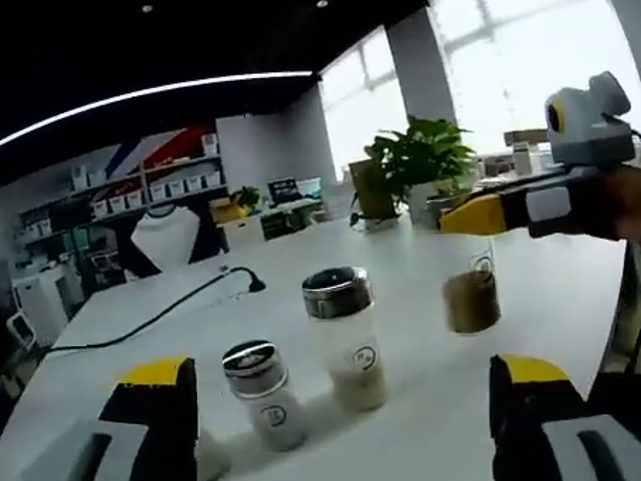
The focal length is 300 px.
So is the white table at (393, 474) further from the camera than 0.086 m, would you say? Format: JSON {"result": true}
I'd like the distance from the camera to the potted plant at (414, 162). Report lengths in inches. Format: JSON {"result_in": 36.0}
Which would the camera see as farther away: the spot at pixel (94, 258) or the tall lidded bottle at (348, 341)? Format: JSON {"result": "spot at pixel (94, 258)"}
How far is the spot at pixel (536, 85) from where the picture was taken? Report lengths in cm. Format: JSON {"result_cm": 159.2}
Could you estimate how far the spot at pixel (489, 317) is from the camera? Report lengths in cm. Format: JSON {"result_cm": 21.6}
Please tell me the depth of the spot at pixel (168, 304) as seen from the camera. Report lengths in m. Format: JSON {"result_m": 0.644}
